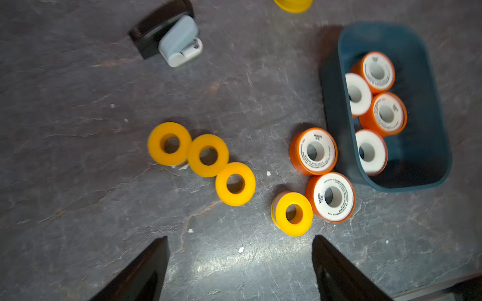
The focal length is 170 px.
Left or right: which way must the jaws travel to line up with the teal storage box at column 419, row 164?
right

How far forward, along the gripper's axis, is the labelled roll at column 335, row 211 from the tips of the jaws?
around 13 cm

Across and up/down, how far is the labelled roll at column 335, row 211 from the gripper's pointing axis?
right by 15 cm and down by 11 cm

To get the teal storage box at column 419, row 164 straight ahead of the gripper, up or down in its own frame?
down

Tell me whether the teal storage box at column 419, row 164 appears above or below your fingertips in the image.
above

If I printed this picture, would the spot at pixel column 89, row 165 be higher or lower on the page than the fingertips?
higher

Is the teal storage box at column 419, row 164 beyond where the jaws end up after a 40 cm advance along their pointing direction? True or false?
false

